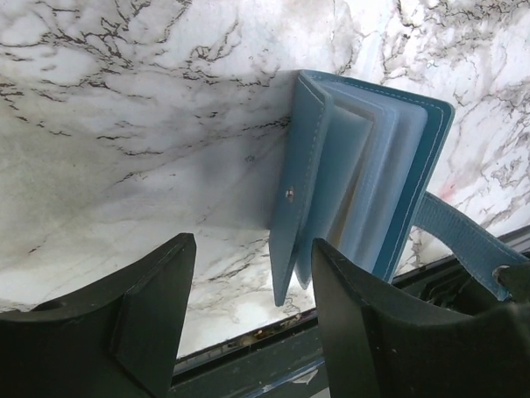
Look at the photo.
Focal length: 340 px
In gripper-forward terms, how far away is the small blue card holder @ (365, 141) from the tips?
3.1 cm
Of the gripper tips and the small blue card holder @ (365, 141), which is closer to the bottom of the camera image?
The gripper tips
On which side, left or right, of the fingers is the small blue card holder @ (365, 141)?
Right
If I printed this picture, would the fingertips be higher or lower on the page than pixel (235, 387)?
Higher
